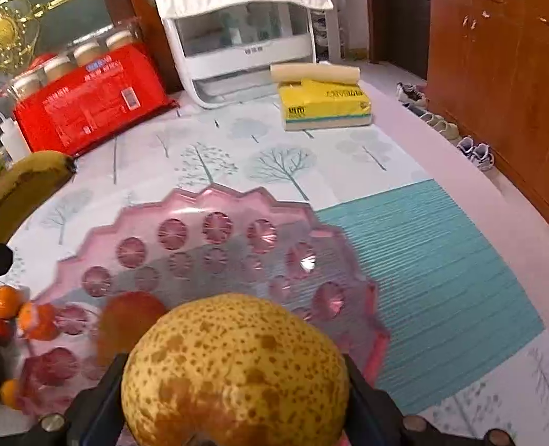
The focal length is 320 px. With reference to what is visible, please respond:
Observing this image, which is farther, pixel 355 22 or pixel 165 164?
pixel 355 22

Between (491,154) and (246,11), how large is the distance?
1.712m

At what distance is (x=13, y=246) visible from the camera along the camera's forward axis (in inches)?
14.83

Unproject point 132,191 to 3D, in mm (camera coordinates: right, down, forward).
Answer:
(-198, -50, 420)

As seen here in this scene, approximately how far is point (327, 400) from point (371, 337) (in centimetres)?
11.1

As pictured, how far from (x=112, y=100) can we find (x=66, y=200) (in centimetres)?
21.6

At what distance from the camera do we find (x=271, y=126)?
0.499 meters

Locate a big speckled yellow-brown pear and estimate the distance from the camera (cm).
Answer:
[237, 394], 6.5 cm

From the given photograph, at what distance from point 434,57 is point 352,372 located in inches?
90.39

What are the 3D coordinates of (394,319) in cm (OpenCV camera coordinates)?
(10.5, 7.9, 25.4)

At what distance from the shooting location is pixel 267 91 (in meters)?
0.586

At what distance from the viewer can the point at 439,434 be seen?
0.206ft

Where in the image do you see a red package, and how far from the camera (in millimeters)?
(90, 101), 495 millimeters

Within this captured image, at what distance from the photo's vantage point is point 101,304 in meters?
0.251

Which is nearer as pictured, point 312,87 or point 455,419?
point 455,419

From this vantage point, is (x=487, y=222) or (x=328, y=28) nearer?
(x=487, y=222)

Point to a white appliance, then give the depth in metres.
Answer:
(247, 43), 0.499 metres

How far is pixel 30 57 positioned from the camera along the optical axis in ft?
1.667

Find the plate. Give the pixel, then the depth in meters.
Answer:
(221, 226), 0.282 meters

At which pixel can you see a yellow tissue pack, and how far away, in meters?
(324,103), 0.450 meters

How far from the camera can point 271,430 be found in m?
0.064

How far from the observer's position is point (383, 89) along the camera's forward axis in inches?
93.20
